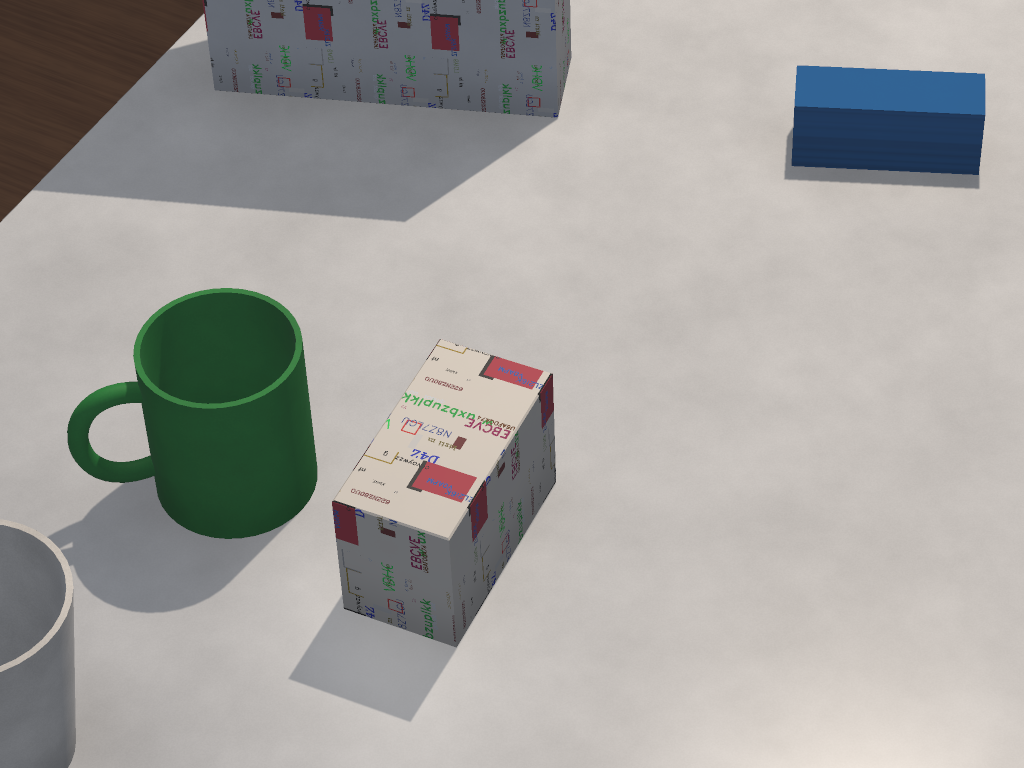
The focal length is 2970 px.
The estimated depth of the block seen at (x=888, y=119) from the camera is 1.54 meters.
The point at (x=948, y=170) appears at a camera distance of 1.56 meters.
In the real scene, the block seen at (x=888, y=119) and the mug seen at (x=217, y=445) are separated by 0.41 meters, point to point.
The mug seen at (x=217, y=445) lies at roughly 1.35 meters from the camera.
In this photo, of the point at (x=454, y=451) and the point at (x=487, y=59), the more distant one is the point at (x=487, y=59).
